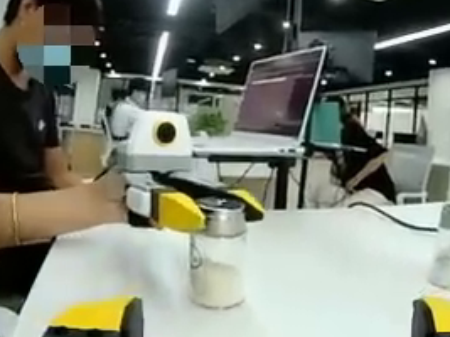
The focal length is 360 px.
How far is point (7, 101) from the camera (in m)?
0.545
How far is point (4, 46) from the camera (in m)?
0.526
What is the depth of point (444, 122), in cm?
533.2
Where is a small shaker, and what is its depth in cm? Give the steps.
Location: (219, 245)
Edges: (190, 251), (244, 254)
Apparent size = √((244 - 190)² + (254 - 251)²) = 54 px
Actual size ≈ 4.3 cm
Distance from the camera = focal length · actual size / apparent size = 360 · 4.3 / 54 = 28.7 cm
